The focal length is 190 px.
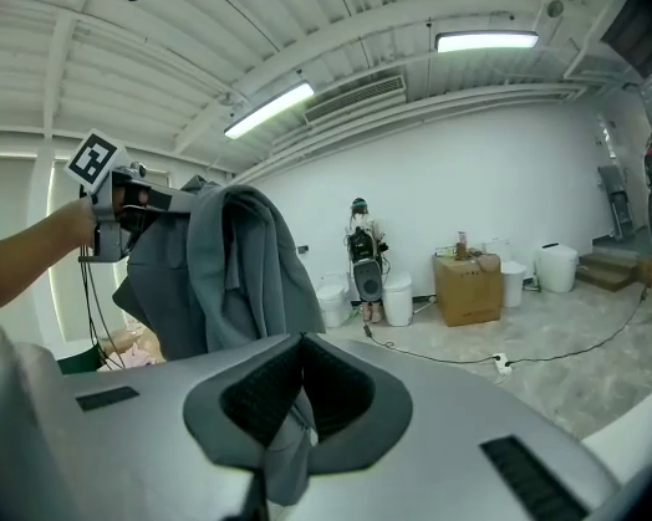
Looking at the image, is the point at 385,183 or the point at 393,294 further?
the point at 385,183

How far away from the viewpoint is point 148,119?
128.7 centimetres

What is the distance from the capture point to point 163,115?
1340 millimetres

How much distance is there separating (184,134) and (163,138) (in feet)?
1.216

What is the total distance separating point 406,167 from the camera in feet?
7.774

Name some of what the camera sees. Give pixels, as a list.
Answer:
- cloth [218, 264]

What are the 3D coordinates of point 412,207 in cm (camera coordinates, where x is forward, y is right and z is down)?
(243.1, 119.7, -71.5)

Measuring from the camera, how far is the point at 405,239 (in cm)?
253.6

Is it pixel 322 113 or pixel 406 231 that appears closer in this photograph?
pixel 322 113

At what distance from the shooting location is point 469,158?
2.026 metres

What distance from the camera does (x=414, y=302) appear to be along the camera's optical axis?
8.361 ft

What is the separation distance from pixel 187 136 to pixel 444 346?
11.939ft

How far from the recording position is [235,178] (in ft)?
9.602

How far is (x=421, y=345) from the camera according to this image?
1608 mm

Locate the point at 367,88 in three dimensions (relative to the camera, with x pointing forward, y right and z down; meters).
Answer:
(1.629, 0.521, -1.913)

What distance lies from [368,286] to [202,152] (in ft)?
10.182

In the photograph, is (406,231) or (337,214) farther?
(337,214)

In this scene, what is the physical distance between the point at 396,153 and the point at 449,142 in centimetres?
77.8
